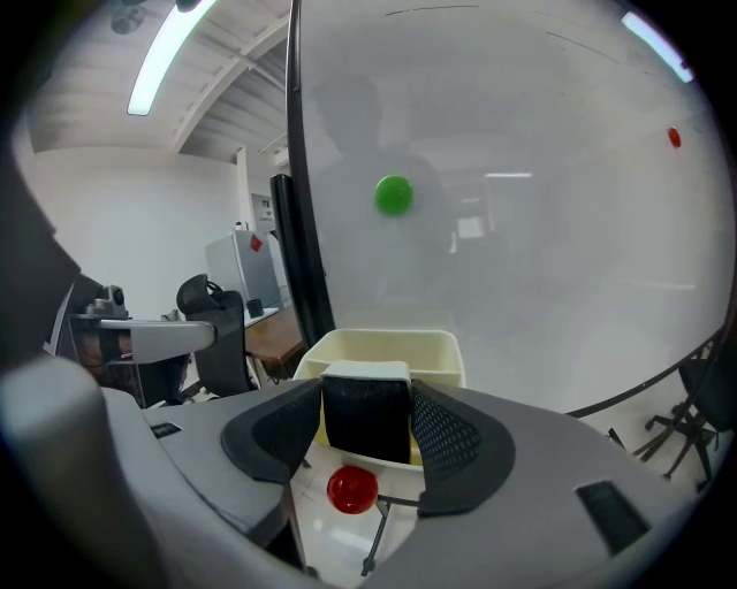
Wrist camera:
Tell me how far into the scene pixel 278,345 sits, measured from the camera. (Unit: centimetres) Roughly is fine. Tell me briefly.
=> Pixel 278,345 lies at roughly 73 centimetres from the camera.
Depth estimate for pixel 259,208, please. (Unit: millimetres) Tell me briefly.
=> Pixel 259,208 has a depth from the camera of 2309 millimetres.
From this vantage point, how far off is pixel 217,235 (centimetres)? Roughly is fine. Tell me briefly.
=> Pixel 217,235 appears at a camera distance of 190 centimetres.
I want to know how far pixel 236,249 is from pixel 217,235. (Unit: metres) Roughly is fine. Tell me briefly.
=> The Euclidean distance from pixel 236,249 to pixel 217,235 measures 0.77 metres.
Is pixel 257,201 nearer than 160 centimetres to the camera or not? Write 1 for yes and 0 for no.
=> 0
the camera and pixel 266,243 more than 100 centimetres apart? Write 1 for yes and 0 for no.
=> 1
